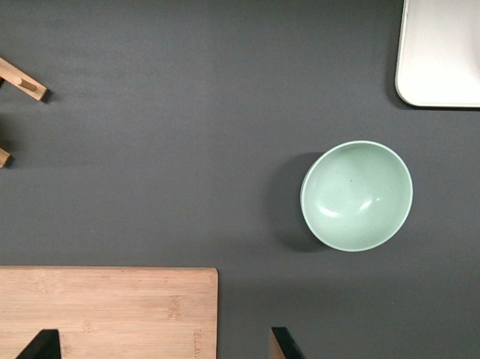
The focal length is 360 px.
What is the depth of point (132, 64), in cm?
45.4
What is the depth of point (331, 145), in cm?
47.1
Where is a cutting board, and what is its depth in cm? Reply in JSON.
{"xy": [137, 327], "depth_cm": 49.8}
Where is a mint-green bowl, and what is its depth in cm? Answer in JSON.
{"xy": [358, 186], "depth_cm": 46.8}
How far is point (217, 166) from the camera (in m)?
0.475
